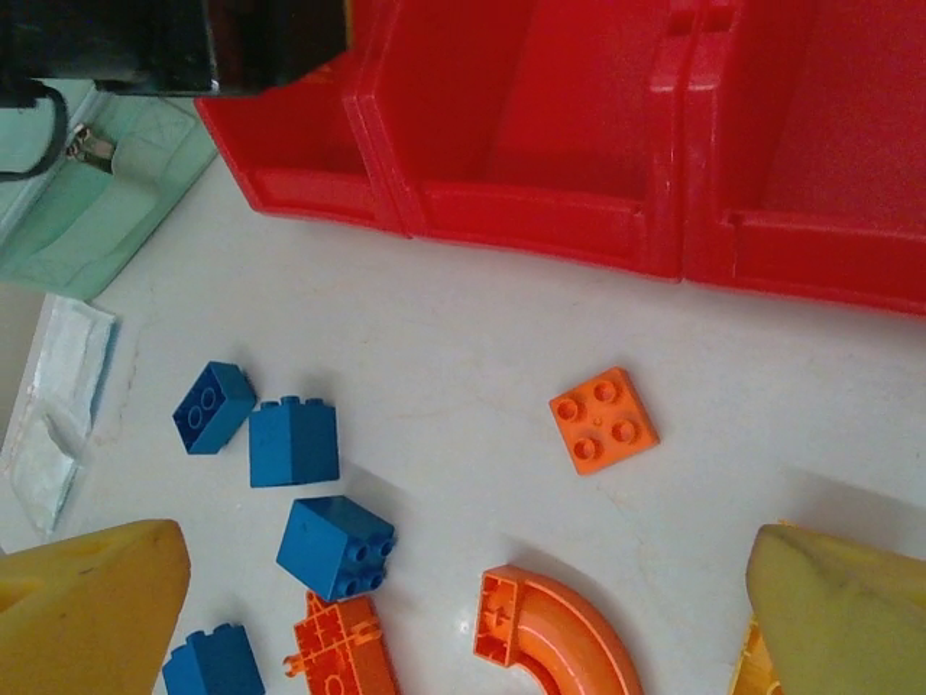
**Cropping slivers off the image's upper edge, which object is lost sooner, the orange arch or the flat orange square lego at [604, 420]?
A. the flat orange square lego B. the orange arch**
A.

**If the robot must leave behind whichever item appears nearer the top of the photo, which of the orange arch or the flat orange square lego at [604, 420] does it take?
A. the flat orange square lego B. the orange arch**
B.

**Which answer, right or left, is the mistaken side of the gripper where the flat orange square lego at [604, 420] sits in the camera view?
A. left B. right**
A.

